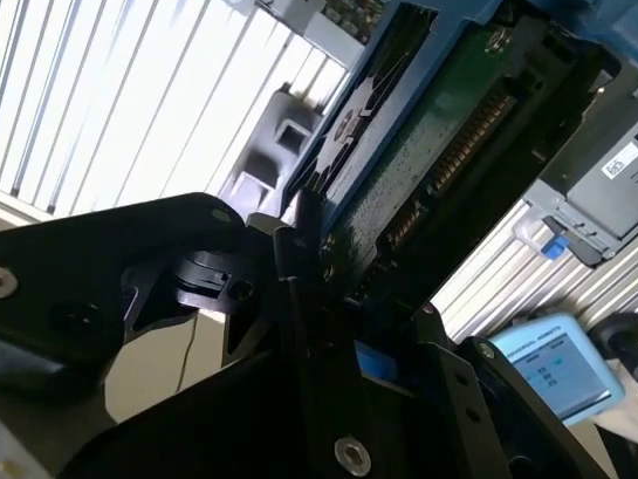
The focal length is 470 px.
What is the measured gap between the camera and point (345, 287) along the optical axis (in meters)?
0.115

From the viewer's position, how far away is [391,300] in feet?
0.367

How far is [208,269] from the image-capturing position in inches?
4.21

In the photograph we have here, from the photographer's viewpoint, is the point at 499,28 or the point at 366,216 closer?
the point at 499,28

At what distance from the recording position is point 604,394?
0.630m

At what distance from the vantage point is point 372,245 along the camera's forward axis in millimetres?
111

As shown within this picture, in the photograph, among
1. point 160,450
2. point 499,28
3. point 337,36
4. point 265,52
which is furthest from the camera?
point 265,52

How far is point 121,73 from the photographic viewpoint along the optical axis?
1.516 ft

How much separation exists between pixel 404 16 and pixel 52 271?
139mm

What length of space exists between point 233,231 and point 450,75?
0.063 metres

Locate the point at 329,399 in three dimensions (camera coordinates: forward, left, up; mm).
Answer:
(74, -2, -26)

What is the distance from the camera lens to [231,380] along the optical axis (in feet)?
0.260

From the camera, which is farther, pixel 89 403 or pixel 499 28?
pixel 499 28

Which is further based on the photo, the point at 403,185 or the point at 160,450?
the point at 403,185

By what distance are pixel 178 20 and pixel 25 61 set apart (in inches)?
6.38

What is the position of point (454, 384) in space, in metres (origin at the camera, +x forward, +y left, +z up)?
(0.092, -0.027, -0.029)

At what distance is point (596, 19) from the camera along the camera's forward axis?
3.19 inches

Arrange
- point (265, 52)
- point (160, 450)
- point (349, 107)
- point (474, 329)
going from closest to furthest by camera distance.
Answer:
1. point (160, 450)
2. point (349, 107)
3. point (265, 52)
4. point (474, 329)

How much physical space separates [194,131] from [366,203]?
0.406 metres

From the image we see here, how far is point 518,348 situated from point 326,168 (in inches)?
20.50

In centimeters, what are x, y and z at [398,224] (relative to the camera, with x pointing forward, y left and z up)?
(10.8, -1.9, 0.3)

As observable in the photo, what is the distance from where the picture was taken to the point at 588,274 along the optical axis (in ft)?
1.874

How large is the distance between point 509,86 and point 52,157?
1.759 feet
